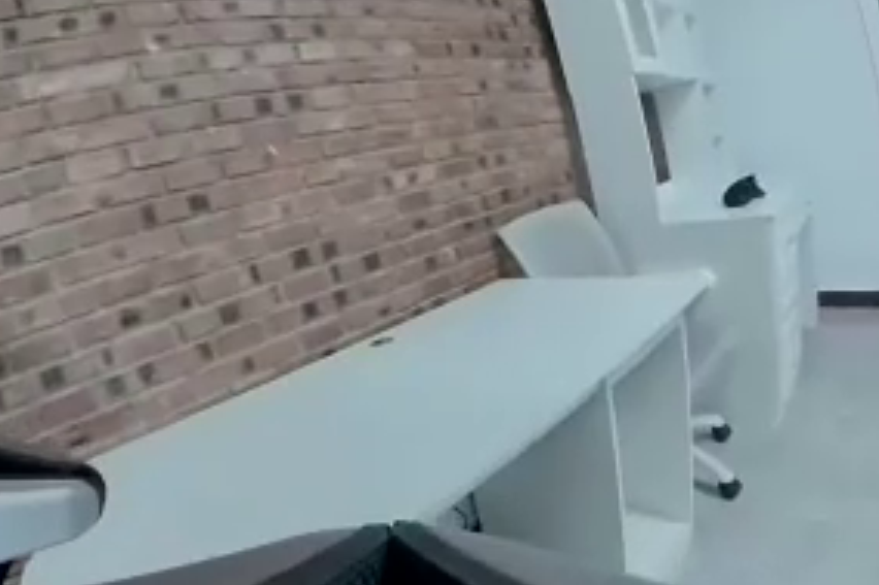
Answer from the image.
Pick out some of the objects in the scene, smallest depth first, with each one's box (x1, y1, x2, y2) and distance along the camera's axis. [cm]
- white shelf cabinet: [474, 328, 693, 582], 79.9 cm
- white cabinet: [647, 192, 817, 433], 131.4 cm
- white desk chair: [498, 201, 743, 501], 147.6 cm

